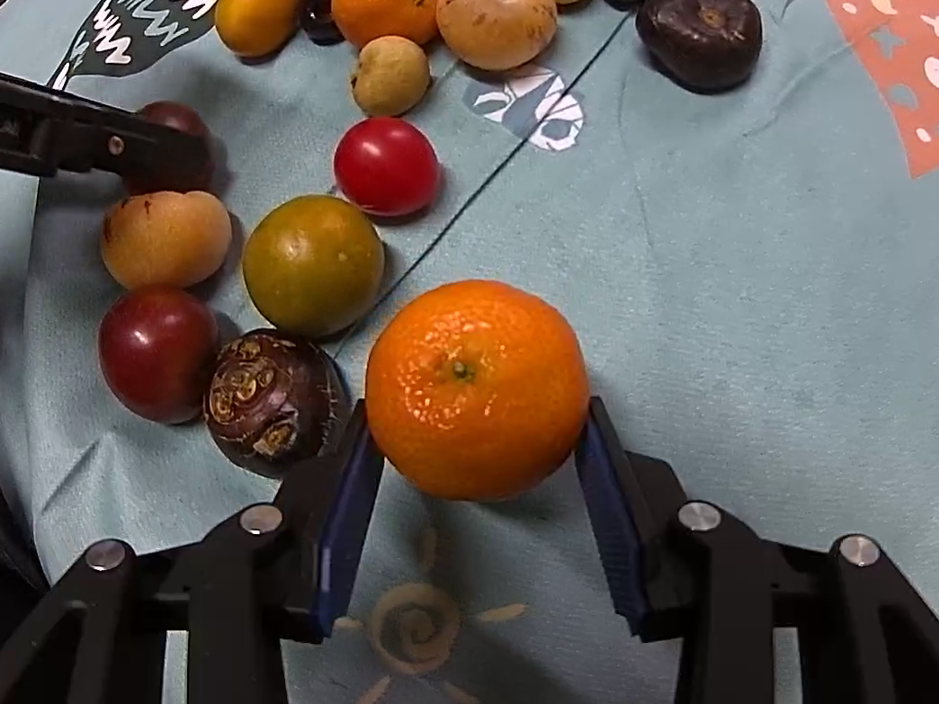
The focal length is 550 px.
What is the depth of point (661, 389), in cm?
14.1
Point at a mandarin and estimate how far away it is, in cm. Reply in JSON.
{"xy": [478, 388], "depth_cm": 9.5}
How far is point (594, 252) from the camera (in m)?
0.160
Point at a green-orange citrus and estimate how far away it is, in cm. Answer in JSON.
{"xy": [312, 276], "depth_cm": 13.2}
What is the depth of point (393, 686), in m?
0.109
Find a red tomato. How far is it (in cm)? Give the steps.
Position in the image: (388, 164)
Edge pixels: (344, 135), (433, 201)
Span in pixels = √((433 − 344)² + (201 − 135)²) = 111 px
Actual span ≈ 3.3 cm
Depth = focal length × actual span / span in pixels = 550 × 3.3 / 111 = 16.4 cm
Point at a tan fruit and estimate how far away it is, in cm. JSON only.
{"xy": [164, 237], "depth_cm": 14.2}
